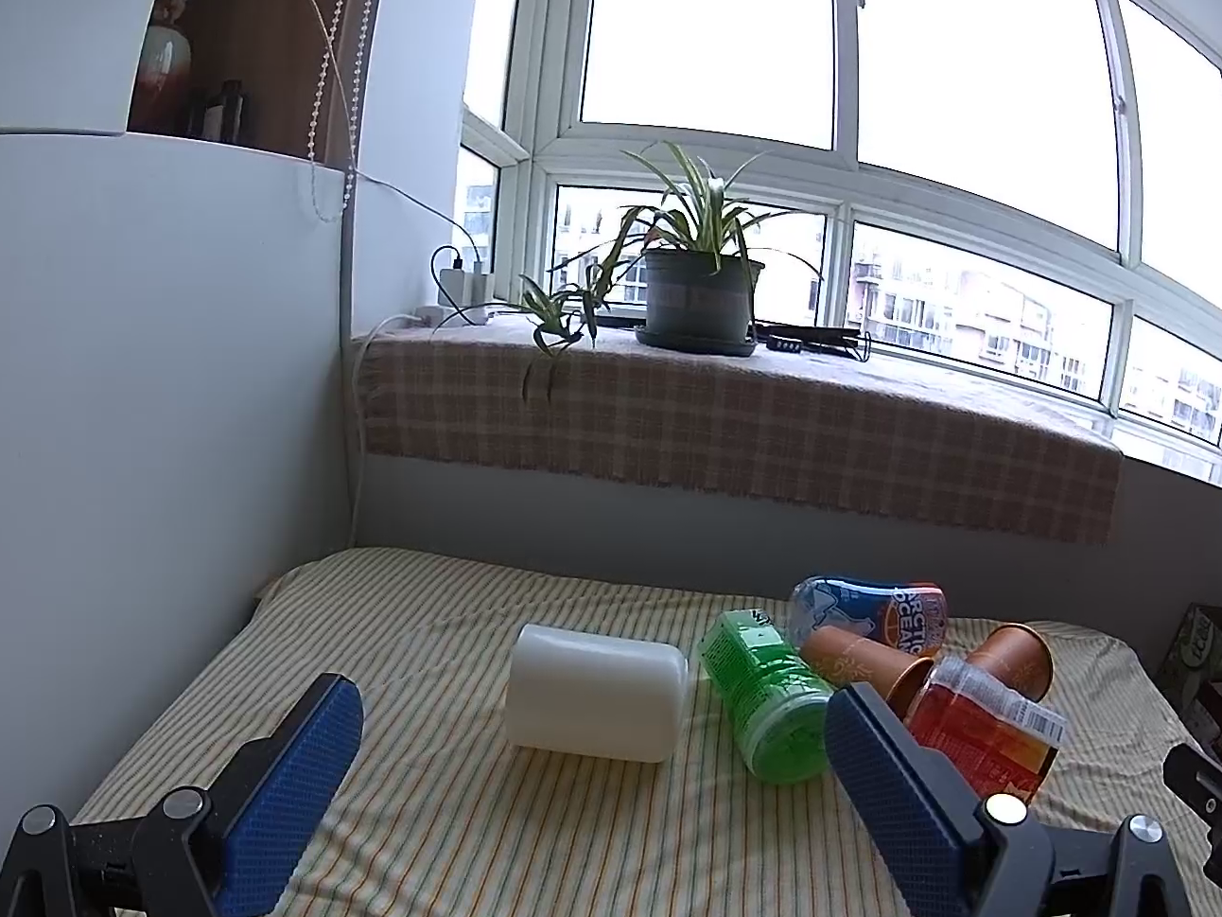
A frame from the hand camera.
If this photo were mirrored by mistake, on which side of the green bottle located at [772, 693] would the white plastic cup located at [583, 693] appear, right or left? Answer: Right.
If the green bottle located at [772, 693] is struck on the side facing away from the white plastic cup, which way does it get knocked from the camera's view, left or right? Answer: Left.
